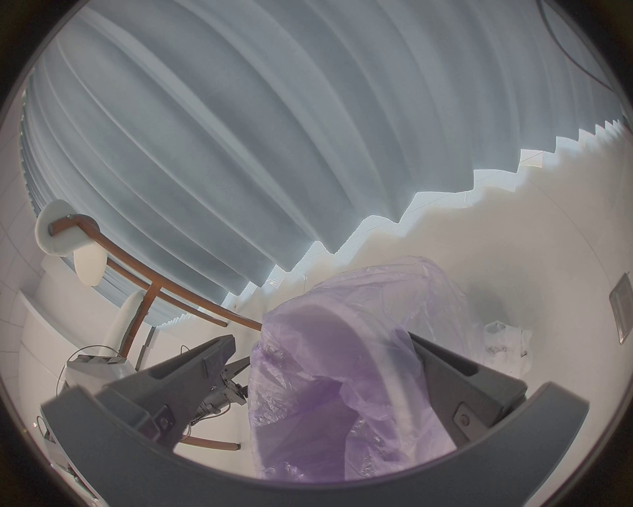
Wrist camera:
Operator: From where this photo was taken, how far away is the spot at x=206, y=185?
Robot: 0.395 metres
Operator: Let me know the depth of the spot at x=418, y=210.
Robot: 0.450 metres
Operator: Distance from camera: which is greater, the spot at x=216, y=251 or the spot at x=446, y=219?
Robot: The spot at x=216, y=251
Operator: How far back from the lens is the spot at x=330, y=230?
Robot: 0.497 metres
